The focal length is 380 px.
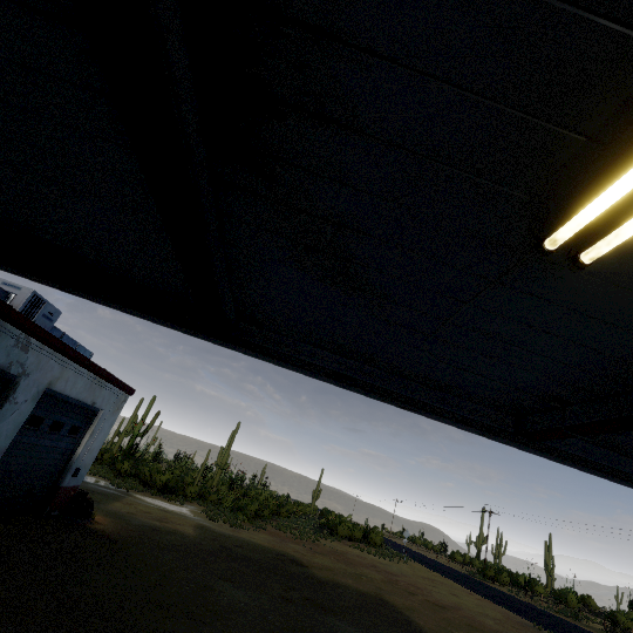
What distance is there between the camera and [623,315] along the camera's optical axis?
2.11 metres

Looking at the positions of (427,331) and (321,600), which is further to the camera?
(321,600)

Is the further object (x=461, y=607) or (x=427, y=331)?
(x=461, y=607)

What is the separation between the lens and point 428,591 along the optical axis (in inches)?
864

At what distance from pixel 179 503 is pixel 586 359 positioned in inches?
1275

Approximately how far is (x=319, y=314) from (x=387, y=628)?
13.0m

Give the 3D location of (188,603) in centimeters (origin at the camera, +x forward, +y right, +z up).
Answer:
(886, -288, -652)

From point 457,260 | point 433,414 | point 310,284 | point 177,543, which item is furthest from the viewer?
point 177,543

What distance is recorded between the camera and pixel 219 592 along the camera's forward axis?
408 inches

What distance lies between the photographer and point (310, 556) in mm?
22269

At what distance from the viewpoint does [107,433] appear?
1379 cm

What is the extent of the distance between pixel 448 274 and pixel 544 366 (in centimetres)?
139

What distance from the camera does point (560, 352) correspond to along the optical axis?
269cm

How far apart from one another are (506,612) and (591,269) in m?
29.2

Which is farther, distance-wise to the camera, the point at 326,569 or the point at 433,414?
the point at 326,569

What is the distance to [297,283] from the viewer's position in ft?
10.1

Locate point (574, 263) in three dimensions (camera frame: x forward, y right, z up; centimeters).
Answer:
(160, 116, 24)

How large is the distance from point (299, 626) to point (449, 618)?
35.0 ft

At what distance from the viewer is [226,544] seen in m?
17.8

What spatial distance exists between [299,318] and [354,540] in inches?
1635

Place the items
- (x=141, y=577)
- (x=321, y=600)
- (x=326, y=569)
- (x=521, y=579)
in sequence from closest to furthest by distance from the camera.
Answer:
(x=141, y=577), (x=321, y=600), (x=326, y=569), (x=521, y=579)

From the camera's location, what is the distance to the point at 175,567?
1132 cm

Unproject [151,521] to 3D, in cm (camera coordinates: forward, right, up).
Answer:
(1776, -742, -929)
